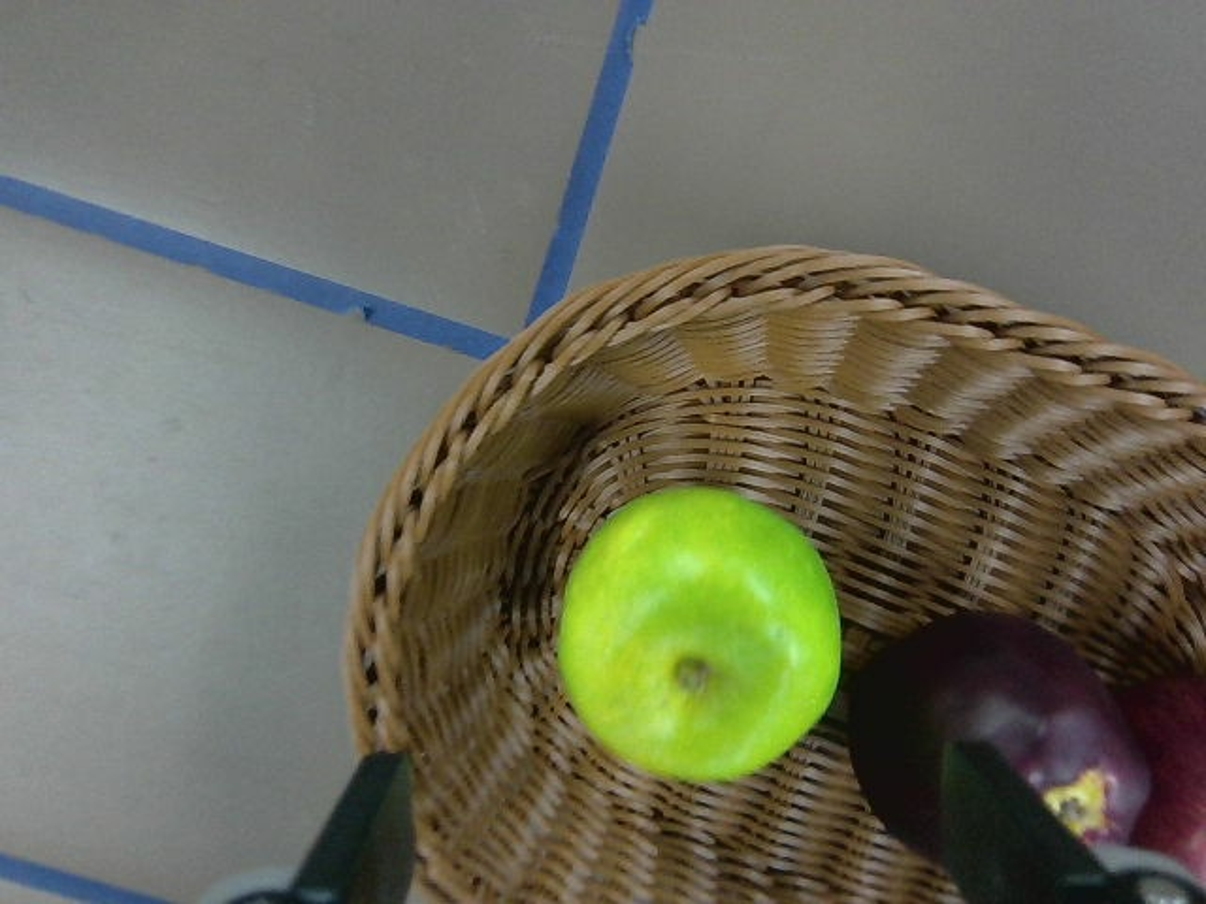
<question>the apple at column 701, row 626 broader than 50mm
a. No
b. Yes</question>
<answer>b</answer>
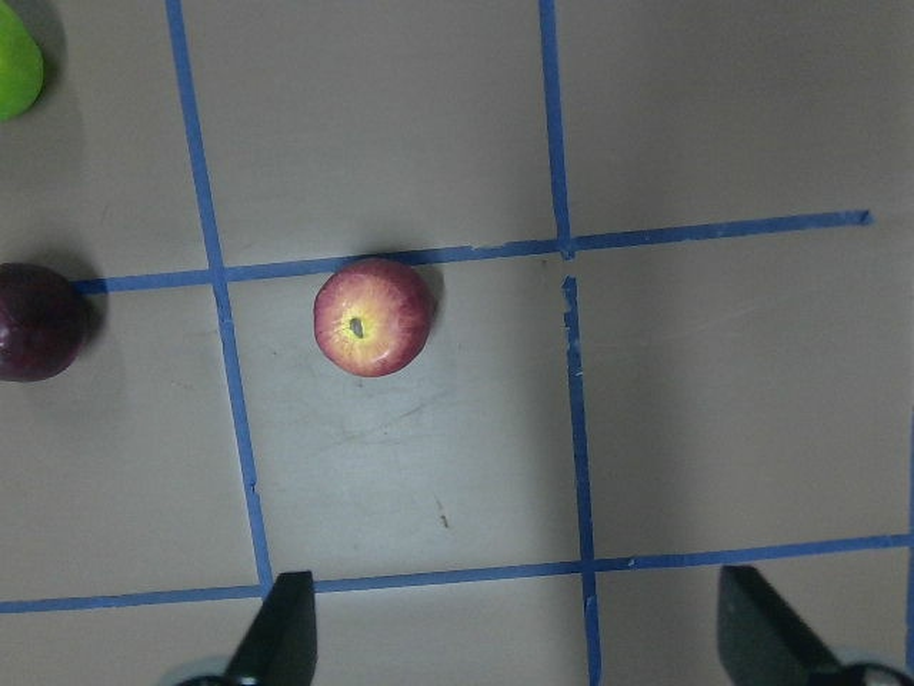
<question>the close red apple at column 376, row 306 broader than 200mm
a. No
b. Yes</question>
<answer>a</answer>
